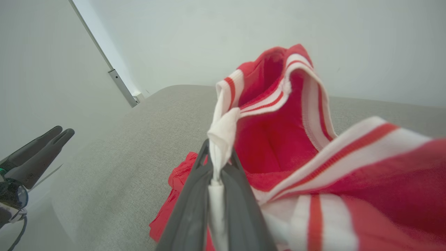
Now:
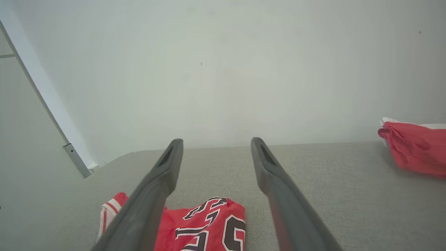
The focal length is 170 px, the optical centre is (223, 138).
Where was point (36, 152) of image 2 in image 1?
[85, 76]
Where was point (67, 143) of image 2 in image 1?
[111, 68]
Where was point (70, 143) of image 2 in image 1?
[114, 69]
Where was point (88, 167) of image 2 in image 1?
[132, 94]
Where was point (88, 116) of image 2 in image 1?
[129, 40]
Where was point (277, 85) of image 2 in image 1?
[377, 10]
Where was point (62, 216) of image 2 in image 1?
[118, 144]
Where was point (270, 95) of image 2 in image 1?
[361, 24]
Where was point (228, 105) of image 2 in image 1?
[296, 33]
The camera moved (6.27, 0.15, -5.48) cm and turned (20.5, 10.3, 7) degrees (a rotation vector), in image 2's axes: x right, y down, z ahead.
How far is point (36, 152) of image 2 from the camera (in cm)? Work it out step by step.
Same point in image 1: (85, 76)
Lens distortion: too large to triangulate
Depth ≈ 94.4 cm
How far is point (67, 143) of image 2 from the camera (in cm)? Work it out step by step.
Same point in image 1: (111, 68)
Lens distortion: too large to triangulate
Depth ≈ 108.3 cm
